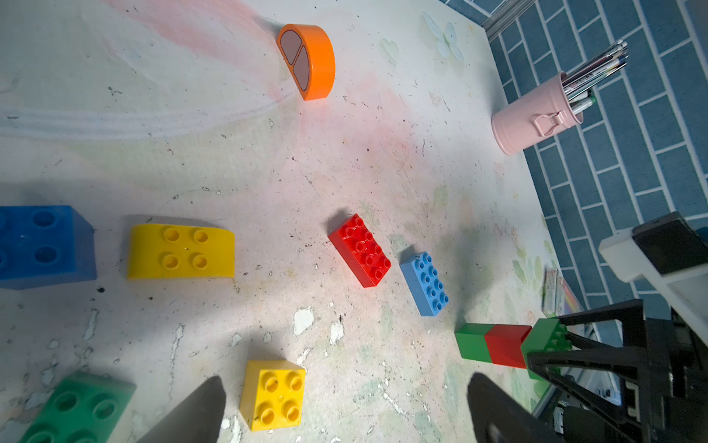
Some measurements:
Where is the yellow square brick located at (273, 394) vertically relative to where my hand is pointing, in the wrist camera image?
1: down by 6 cm 2: up by 6 cm
1
What is the forward (approach-axis) distance from the jaw tips to the yellow square brick located at (273, 394)?
1: 5 cm 2: 1 cm 3: 2 cm 4: 3 cm
4
If the gripper were to line up with the yellow square brick located at (273, 394), would it shift left or right?
1: left 2: right
1
